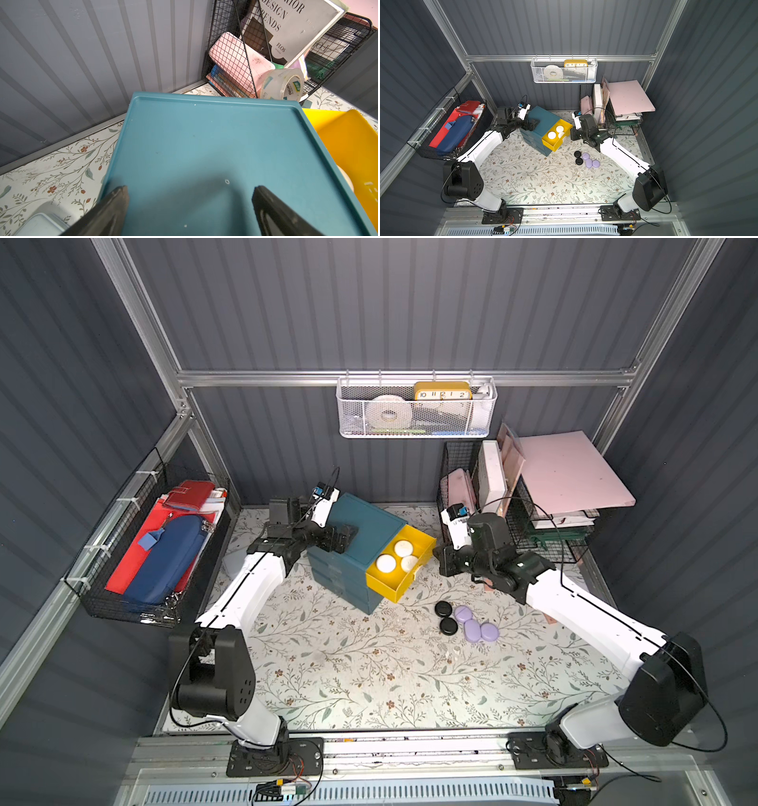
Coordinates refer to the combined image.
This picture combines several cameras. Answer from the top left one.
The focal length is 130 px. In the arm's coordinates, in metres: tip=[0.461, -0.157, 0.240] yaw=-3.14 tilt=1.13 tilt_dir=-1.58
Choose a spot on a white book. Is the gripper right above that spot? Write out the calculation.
White book: at (296, 26)
Where the gripper would land: (188, 193)
Offset right in the picture: about 0.240 m
Offset up in the picture: about 0.308 m
Picture right, in the arm's axes = (cos(yaw), sin(yaw)) = (cos(-3.14), sin(-3.14)) = (-1.000, -0.002)
Picture up, in the arm's axes = (-sin(yaw), cos(yaw)) = (0.002, -1.000)
Move = offset right * picture right + offset up * picture up = 0.240 * (-1.000, -0.002) + 0.308 * (0.002, -1.000) = (-0.239, -0.308) m
Goal = tip + move = (0.461, -0.157) + (-0.239, -0.308) = (0.222, -0.465) m
Length of the move = sqrt((-0.239)^2 + (-0.308)^2) = 0.390 m
Lined up (within 0.02 m)? 0.390 >= 0.02, so no
